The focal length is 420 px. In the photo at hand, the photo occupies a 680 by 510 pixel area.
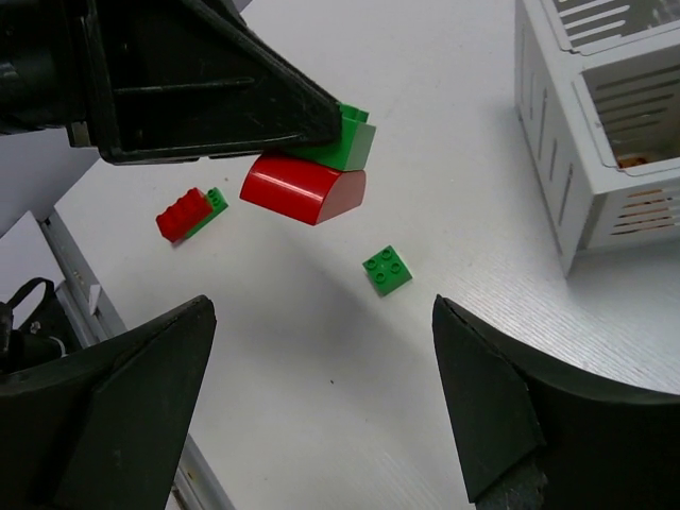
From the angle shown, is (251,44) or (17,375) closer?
(17,375)

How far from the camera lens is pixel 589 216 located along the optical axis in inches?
9.64

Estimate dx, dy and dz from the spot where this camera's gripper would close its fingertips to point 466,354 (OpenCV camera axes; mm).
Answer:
(40, 8, -39)

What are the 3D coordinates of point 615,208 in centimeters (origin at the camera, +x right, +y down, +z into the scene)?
(16.2, -3.1, 24.2)

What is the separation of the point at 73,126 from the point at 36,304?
0.508 meters

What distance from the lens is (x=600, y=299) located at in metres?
0.317

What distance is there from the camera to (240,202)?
49.8 cm

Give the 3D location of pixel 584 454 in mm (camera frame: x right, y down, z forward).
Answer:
(35, 27, 58)

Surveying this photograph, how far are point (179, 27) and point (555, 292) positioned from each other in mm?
314

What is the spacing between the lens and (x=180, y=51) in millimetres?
150

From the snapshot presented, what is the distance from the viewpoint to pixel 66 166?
66.3 cm

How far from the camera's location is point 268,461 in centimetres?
36.1

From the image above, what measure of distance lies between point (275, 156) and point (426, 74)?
1.241 ft

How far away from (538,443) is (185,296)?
1.484 feet

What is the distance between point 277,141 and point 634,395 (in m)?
0.128

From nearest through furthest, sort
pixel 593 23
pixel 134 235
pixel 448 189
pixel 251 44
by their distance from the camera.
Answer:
1. pixel 251 44
2. pixel 593 23
3. pixel 448 189
4. pixel 134 235

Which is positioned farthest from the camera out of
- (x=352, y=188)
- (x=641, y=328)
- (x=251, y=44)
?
(x=641, y=328)

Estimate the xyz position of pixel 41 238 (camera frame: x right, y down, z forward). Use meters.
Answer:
(-0.447, -0.034, 0.616)

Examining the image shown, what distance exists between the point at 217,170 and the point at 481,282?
1.178 feet

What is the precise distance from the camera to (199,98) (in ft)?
0.501

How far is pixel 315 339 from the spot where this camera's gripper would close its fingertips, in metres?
0.249

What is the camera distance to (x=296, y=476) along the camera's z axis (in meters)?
0.348

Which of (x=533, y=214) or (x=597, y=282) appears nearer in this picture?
(x=597, y=282)

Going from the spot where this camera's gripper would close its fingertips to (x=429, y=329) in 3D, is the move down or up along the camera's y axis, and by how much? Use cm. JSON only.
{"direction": "down", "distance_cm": 4.2}

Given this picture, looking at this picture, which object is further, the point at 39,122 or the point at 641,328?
the point at 641,328

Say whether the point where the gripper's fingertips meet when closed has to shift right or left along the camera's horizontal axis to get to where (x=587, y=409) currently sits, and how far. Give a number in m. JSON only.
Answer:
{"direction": "right", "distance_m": 0.041}

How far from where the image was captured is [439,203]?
0.400m
